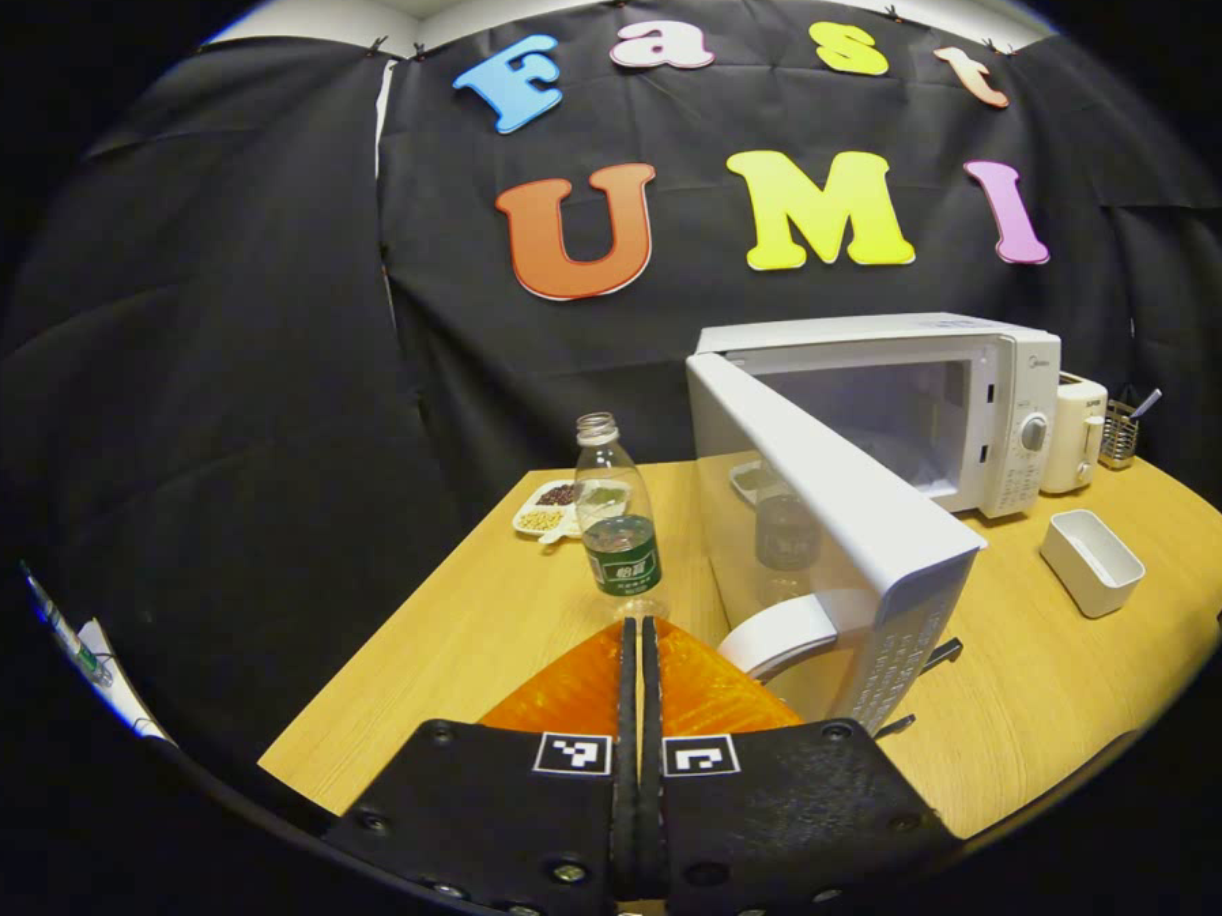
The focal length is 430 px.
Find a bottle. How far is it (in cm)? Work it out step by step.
Position in the image: (618, 526)
Edges: (578, 525), (651, 509)
Span in pixels = √((651 - 578)² + (525 - 509)²) = 75 px
True span ≈ 5.7 cm
Distance = focal length × true span / span in pixels = 430 × 5.7 / 75 = 32.7 cm
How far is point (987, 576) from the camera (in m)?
0.300
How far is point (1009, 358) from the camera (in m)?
0.305
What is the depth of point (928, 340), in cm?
33.2
